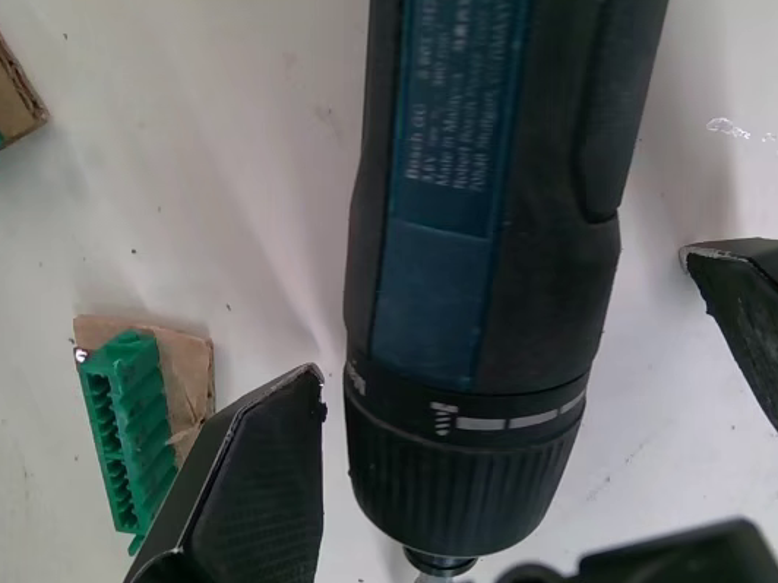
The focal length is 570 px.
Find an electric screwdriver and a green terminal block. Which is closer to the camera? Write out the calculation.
Electric screwdriver: pixel (512, 57), depth ≈ 6.6 cm
Green terminal block: pixel (122, 379), depth ≈ 11.4 cm
Compare the depths: 6.6 < 11.4
Closer to the camera: electric screwdriver
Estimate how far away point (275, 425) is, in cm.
9.0
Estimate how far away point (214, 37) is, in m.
0.098
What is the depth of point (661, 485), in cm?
12.1
